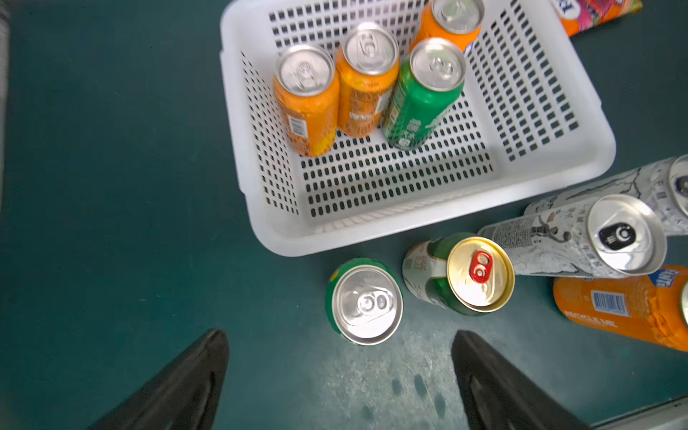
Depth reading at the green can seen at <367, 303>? Approx. 185 mm
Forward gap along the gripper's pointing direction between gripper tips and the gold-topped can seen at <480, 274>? Approx. 85 mm
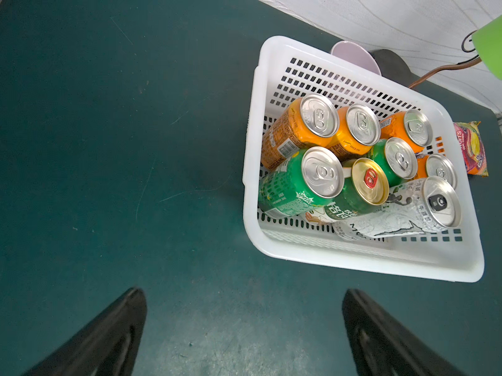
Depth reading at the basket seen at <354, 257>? Approx. 225 mm
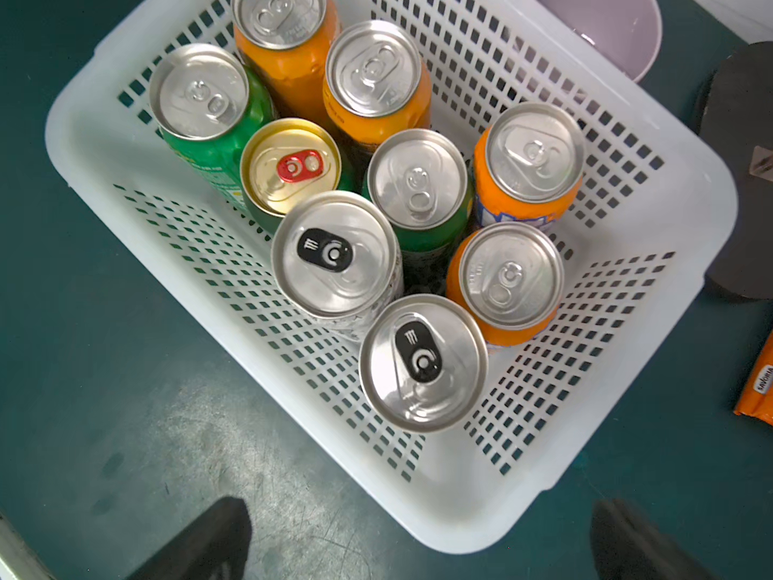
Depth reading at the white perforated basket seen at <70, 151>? Approx. 214 mm
